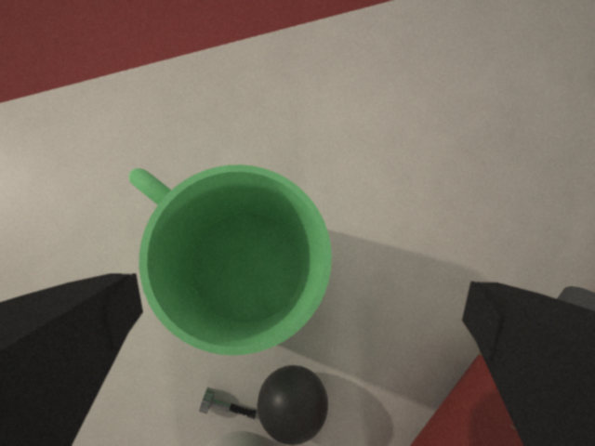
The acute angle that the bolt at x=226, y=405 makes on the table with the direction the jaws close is 16 deg.
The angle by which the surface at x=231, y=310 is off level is 0 deg.
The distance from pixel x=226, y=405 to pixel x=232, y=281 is 3.0 in.
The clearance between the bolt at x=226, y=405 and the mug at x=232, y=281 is 1.6 in.
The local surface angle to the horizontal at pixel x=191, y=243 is 87 deg.
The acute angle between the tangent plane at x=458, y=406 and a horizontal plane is 80 deg.
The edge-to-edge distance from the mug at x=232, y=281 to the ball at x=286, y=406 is 1.0 in.
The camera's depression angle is 79 deg.
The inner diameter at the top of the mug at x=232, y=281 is 3.0 in.
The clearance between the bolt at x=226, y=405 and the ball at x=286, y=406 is 0.2 in.
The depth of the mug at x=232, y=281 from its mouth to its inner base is 3.3 in.
